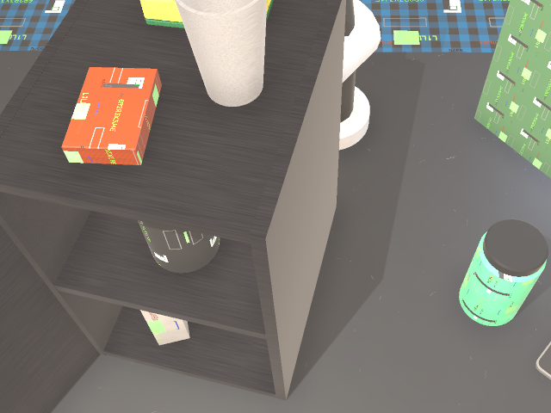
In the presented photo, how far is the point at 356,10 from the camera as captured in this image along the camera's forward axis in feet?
2.785

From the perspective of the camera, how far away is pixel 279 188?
0.478 meters

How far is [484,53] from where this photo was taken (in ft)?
3.519

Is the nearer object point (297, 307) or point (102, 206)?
point (102, 206)

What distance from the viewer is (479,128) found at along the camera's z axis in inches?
38.74

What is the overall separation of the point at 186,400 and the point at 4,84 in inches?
25.49

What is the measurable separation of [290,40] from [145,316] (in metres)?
0.355

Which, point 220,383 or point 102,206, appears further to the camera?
point 220,383

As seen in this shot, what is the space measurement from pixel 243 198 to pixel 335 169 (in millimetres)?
354

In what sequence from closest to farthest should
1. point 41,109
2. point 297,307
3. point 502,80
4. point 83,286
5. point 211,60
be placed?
point 211,60
point 41,109
point 83,286
point 297,307
point 502,80

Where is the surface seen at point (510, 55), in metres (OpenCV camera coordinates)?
(0.315, -0.202, 0.860)

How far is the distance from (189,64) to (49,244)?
0.751 feet

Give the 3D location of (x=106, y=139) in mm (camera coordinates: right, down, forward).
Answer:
(-128, -51, 487)

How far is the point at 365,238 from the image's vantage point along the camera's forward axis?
886mm

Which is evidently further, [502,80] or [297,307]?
[502,80]

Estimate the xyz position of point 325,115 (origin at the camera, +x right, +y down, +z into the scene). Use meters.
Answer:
(0.050, -0.090, 0.635)

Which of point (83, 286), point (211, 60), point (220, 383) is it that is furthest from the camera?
point (220, 383)

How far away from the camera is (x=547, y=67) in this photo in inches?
32.25

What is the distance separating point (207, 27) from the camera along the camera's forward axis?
1.471ft

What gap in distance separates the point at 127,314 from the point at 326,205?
0.292 meters

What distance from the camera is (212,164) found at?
19.46 inches

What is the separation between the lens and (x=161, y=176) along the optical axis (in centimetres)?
49.0

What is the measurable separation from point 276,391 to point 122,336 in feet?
0.692
